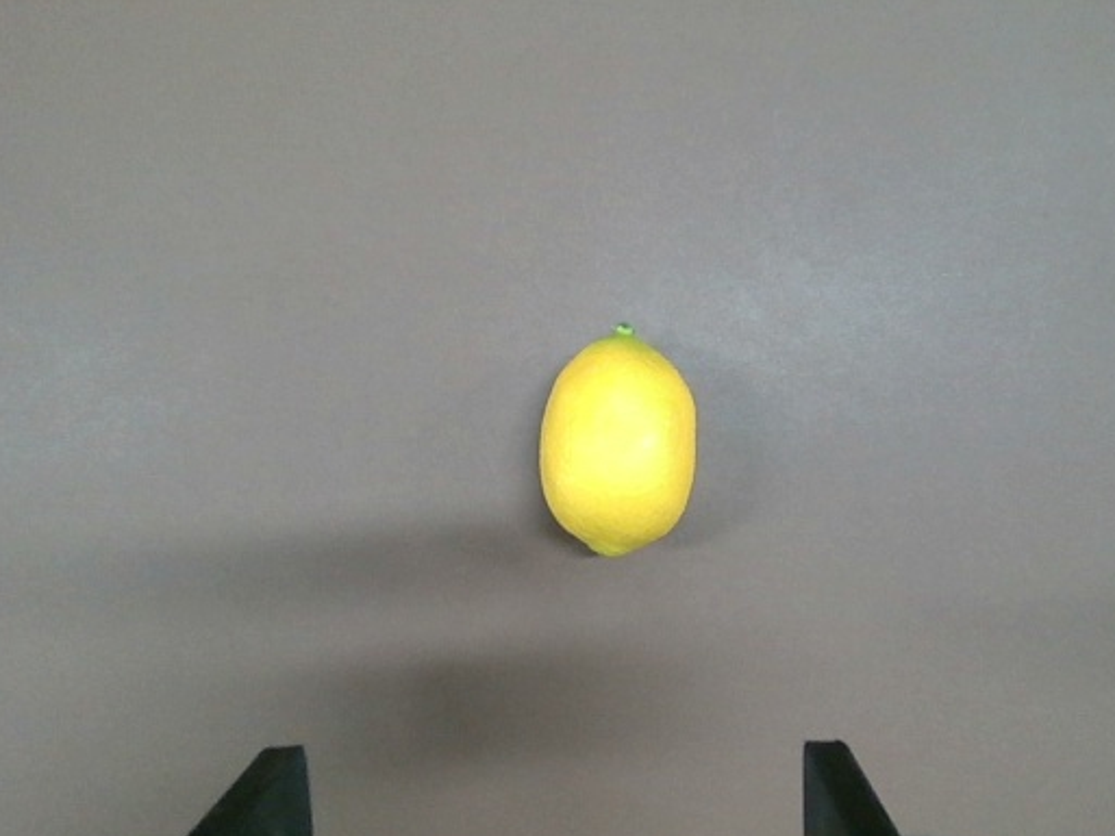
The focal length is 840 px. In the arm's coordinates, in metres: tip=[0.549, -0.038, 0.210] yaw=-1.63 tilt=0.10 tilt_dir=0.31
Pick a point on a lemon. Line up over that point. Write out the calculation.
Lemon: at (620, 409)
Going straight down, the gripper lands at: (602, 573)
Offset right in the image ≈ 0.010 m
Offset up in the image ≈ 0.072 m
Image right, in the arm's axes = (cos(yaw), sin(yaw)) = (cos(-1.63), sin(-1.63)) = (-0.059, -0.998)
Image up, in the arm's axes = (-sin(yaw), cos(yaw)) = (0.998, -0.059)
Move = offset right * image right + offset up * image up = 0.010 * (-0.059, -0.998) + 0.072 * (0.998, -0.059) = (0.071, -0.014) m
Target = tip + move = (0.549, -0.038) + (0.071, -0.014) = (0.620, -0.052) m
Length of the move = sqrt(0.071^2 + (-0.014)^2) = 0.072 m
Lined up before moving (within 0.02 m)? 0.072 >= 0.02, so no
